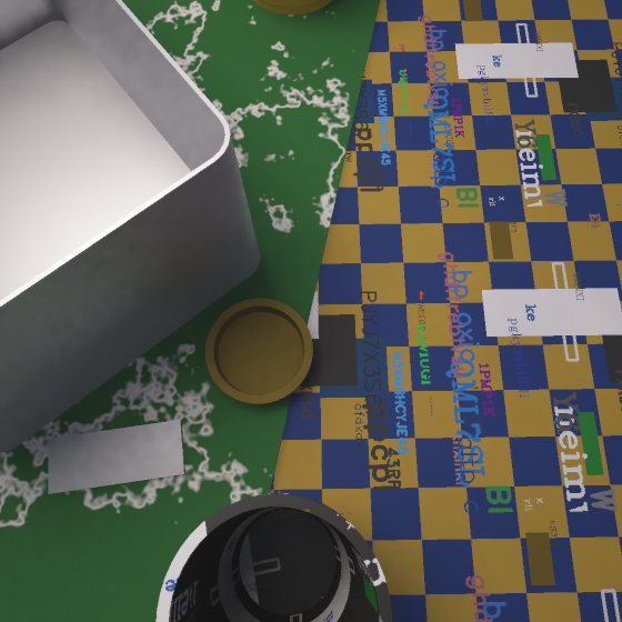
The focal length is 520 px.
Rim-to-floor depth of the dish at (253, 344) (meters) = 0.01
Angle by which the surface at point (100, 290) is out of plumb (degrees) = 0
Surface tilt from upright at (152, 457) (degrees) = 90
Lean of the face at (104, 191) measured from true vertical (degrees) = 90
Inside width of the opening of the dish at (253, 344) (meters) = 0.05
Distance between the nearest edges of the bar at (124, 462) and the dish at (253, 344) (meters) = 0.03
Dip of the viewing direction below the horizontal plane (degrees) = 74
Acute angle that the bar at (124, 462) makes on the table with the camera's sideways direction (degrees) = 8
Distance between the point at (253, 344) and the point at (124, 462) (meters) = 0.10
